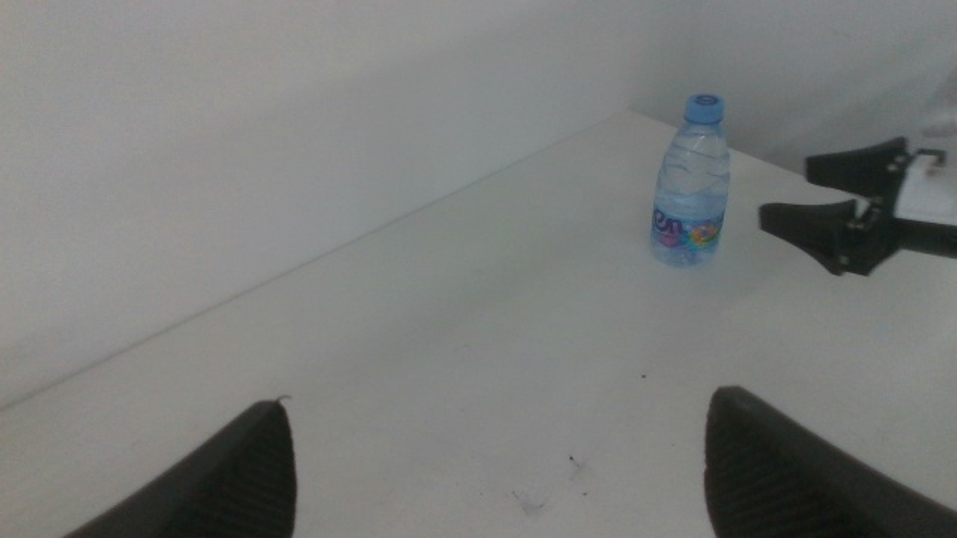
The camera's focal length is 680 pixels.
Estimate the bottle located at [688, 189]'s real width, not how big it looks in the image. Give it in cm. 6.2 cm
